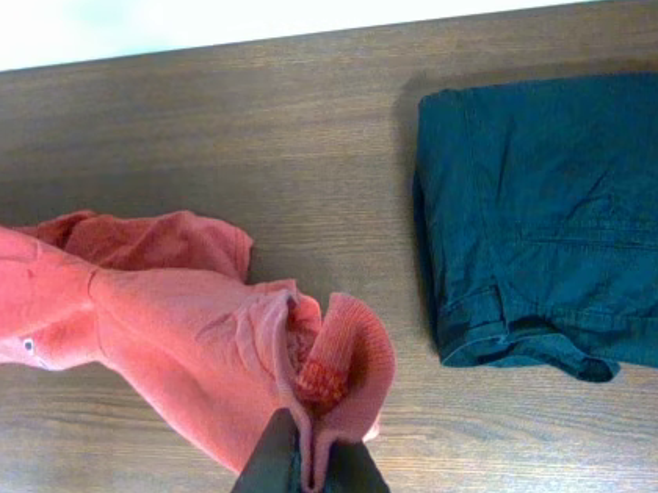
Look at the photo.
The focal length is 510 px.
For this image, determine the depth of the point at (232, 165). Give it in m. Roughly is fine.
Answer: Approximately 0.54 m
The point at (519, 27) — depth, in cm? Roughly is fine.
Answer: Approximately 54 cm
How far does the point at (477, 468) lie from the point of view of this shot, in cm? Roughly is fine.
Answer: Approximately 44 cm
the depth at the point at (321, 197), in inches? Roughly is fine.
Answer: Approximately 20 in
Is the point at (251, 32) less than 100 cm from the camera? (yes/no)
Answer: Yes
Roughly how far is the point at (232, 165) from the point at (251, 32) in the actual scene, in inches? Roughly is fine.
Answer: Approximately 6 in
